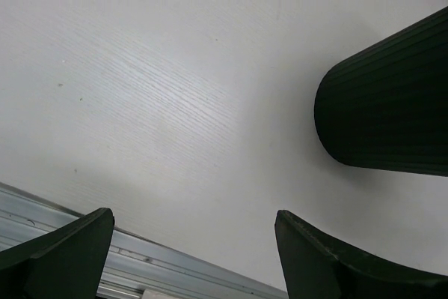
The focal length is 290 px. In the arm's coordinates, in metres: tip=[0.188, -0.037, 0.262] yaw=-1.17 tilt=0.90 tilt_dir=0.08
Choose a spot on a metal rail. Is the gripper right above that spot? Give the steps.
Metal rail: pixel (157, 262)
Going straight down, the gripper lands at: (128, 188)
Gap right in the picture: about 0.037 m
Gap up in the picture: about -0.105 m
Picture right, in the arm's axes = (cos(yaw), sin(yaw)) = (cos(-1.17), sin(-1.17)) = (0.390, -0.921)
Picture up, in the arm's axes = (-sin(yaw), cos(yaw)) = (0.921, 0.390)
Move = gap right * picture right + gap up * picture up = 0.037 * (0.390, -0.921) + (-0.105) * (0.921, 0.390) = (-0.082, -0.075) m
Goal = tip + move = (0.188, -0.037) + (-0.082, -0.075) = (0.106, -0.112) m
Length of the move = sqrt((-0.082)^2 + (-0.075)^2) = 0.111 m
Lined up (within 0.02 m)? 0.111 >= 0.02, so no
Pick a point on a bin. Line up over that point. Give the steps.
Bin: pixel (381, 97)
Going straight down, the gripper lands at: (128, 188)
Gap right in the picture: about 0.283 m
Gap up in the picture: about 0.111 m
Picture right, in the arm's axes = (cos(yaw), sin(yaw)) = (cos(-1.17), sin(-1.17)) = (0.390, -0.921)
Picture up, in the arm's axes = (-sin(yaw), cos(yaw)) = (0.921, 0.390)
Move = gap right * picture right + gap up * picture up = 0.283 * (0.390, -0.921) + 0.111 * (0.921, 0.390) = (0.213, -0.217) m
Goal = tip + move = (0.188, -0.037) + (0.213, -0.217) = (0.401, -0.254) m
Length of the move = sqrt(0.213^2 + (-0.217)^2) = 0.304 m
Already lined up (within 0.02 m)? 0.304 >= 0.02, so no
